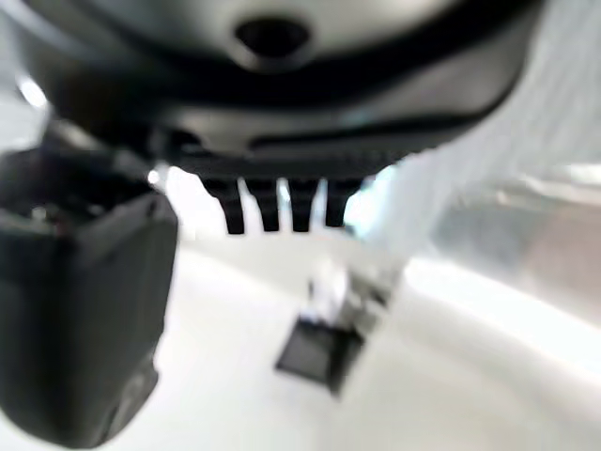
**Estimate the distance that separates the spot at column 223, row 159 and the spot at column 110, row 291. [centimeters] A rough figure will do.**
About 4 cm

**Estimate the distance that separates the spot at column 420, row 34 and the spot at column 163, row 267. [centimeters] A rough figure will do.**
About 8 cm

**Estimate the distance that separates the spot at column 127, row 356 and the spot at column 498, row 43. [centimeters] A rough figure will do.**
About 11 cm

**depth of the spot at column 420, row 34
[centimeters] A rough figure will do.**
About 4 cm

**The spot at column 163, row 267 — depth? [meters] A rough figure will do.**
About 0.08 m

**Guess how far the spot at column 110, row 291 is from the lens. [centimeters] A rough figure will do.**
About 6 cm

